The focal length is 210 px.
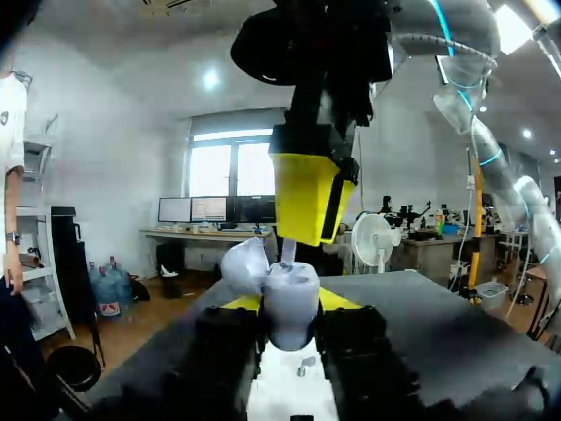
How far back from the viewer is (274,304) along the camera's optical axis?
0.285 ft

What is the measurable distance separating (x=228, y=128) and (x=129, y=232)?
2130mm

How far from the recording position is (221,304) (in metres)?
0.455

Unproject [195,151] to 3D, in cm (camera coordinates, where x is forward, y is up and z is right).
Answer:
(320.5, 99.3, -142.9)

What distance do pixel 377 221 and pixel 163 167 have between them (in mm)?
3082

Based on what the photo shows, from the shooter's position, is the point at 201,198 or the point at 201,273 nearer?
the point at 201,198

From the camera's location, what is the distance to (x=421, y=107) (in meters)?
2.407

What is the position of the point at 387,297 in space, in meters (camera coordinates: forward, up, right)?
(0.453, -0.226, 0.272)

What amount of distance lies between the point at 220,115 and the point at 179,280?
8.345 feet

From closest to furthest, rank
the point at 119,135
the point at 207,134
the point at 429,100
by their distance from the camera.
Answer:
the point at 119,135 < the point at 429,100 < the point at 207,134

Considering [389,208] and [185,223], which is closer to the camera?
[389,208]

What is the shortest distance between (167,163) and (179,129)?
644mm

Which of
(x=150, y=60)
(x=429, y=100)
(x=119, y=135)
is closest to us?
(x=150, y=60)

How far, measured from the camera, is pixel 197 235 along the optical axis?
7.264ft

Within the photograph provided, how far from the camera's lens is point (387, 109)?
101.20 inches

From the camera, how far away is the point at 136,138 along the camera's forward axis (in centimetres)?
225.1

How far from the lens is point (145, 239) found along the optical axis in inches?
97.72

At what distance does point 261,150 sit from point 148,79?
6.613 ft

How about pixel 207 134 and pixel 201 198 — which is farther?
pixel 207 134

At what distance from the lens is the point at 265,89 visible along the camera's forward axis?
2484 mm

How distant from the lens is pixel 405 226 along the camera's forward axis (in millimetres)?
1693

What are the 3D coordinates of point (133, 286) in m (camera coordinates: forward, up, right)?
(1.712, -0.808, -1.582)

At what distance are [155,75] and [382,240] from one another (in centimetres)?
295.2
